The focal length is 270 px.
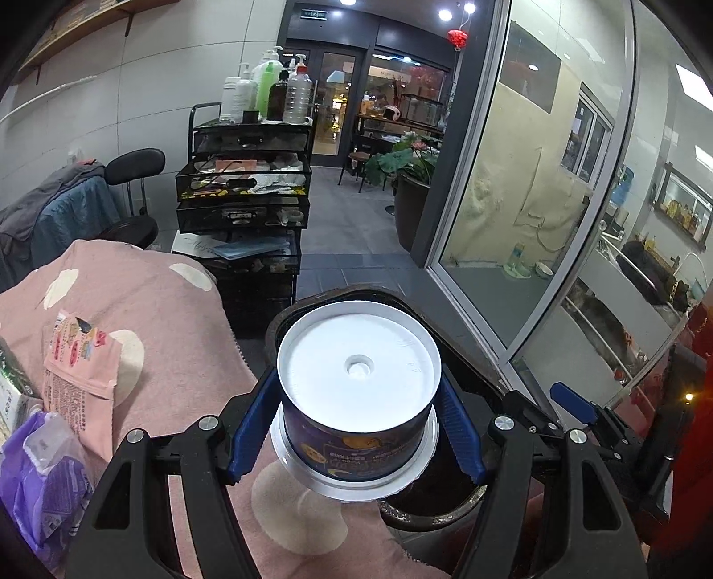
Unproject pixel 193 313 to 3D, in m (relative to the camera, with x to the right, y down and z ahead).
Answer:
(-0.164, 0.015, 0.239)

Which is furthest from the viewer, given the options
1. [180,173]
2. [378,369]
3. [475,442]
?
[180,173]

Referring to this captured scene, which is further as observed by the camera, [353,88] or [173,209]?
[353,88]

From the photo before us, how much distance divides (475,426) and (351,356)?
5.3 cm

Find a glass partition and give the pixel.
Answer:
(513,200)

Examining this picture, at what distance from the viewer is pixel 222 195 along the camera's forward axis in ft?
1.775

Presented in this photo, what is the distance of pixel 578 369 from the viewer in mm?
813

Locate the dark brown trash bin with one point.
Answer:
(450, 508)

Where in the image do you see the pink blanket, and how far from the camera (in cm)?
(147, 298), 21.1 cm

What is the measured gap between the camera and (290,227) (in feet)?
2.101

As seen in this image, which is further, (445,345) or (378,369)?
(445,345)

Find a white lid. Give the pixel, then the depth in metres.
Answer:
[359, 383], 0.095 metres

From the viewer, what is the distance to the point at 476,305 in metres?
1.421

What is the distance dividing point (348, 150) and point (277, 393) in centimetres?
421.5

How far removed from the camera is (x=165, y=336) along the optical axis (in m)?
0.191

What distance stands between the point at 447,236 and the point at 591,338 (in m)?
1.019

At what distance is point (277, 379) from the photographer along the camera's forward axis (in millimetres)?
103

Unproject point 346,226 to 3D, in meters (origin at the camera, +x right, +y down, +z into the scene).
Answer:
(-0.093, -0.640, 2.338)

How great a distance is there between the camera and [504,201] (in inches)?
59.72

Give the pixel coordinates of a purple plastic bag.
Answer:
(40, 481)

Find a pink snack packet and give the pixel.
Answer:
(80,370)

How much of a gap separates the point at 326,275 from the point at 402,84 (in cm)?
378.7

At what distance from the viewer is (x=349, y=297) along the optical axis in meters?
0.380
